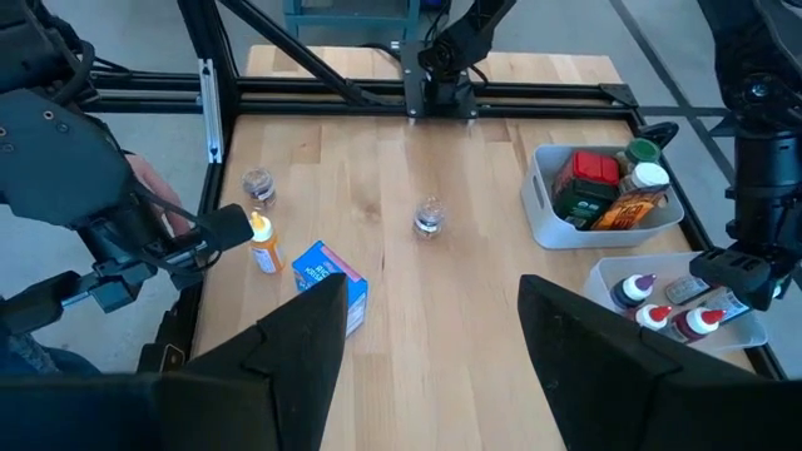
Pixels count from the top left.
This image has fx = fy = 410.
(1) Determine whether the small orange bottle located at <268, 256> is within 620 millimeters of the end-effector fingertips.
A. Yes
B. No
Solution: A. Yes
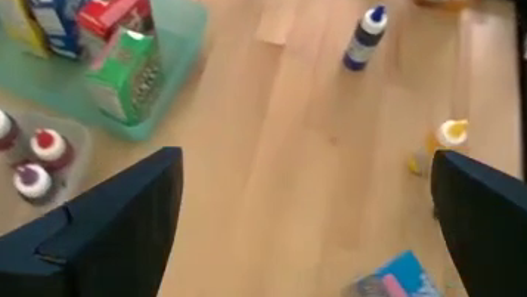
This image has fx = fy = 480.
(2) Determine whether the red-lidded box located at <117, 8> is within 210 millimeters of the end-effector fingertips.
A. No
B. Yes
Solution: A. No
